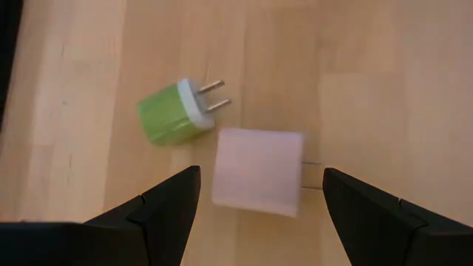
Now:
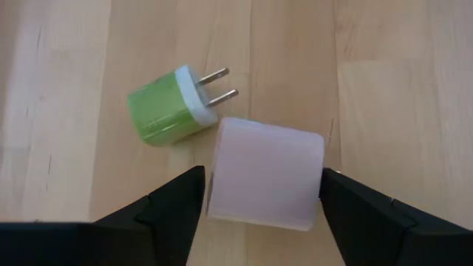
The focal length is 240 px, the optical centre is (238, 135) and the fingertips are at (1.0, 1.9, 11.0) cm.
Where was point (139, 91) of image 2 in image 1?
[147, 100]
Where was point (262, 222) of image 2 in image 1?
[254, 207]
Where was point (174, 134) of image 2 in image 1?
[177, 136]
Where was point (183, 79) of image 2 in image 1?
[184, 90]
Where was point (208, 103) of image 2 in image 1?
[206, 110]
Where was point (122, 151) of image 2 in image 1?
[132, 150]
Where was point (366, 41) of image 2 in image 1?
[346, 56]
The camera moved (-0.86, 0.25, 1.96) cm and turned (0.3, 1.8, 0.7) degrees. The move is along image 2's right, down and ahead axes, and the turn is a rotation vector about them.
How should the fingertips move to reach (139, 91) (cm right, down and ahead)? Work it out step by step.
Same point in image 1: (147, 100)
Lens distortion: small
Corrected for the turn = (147, 100) rotated by (-0.3, -1.8, -0.7) degrees = (138, 102)
Shift in y = 102 - 91 = 11 px
Pixels from centre = 102 - 135 = -33 px
Depth = (focal length × move down - pixels from centre × move ahead) / shift = (240 × 0.25 - (-33) × 1.96) / 11 = (60 - (-64.68)) / 11 = 124.68 / 11 = 11.3 cm
Right of the camera = (x - centre x) × depth / focal length = (139 - 238) × 11.3 / 240 = -4.7 cm
Down from the camera = (y - centre y) × depth / focal length = (91 - 135) × 11.3 / 240 = -2.1 cm
From the fingertips = (right, down, depth) - fingertips = (-4.7, -2.1, 11.3) - (1.0, 1.9, 11.0) = (-5.7, -4.0, 0.3) cm
Would closing now pinch that exact spot? no
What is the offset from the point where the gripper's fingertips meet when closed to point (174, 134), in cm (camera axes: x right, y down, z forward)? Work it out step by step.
Same point in image 1: (177, 136)
Lens distortion: small
Corrected for the turn = (177, 136) rotated by (-0.3, -1.8, -0.7) degrees = (169, 138)
Shift in x = 169 - 174 = -5 px, too small to triangulate
Estimated depth ≈ 11.7 cm
Right of the camera = (x - centre x) × depth / focal length = (174 - 238) × 11.7 / 240 = -3.1 cm
Down from the camera = (y - centre y) × depth / focal length = (134 - 135) × 11.7 / 240 = 0.0 cm
From the fingertips = (right, down, depth) - fingertips = (-3.1, 0.0, 11.7) - (1.0, 1.9, 11.0) = (-4.1, -1.9, 0.7) cm
Would closing now pinch that exact spot? maybe
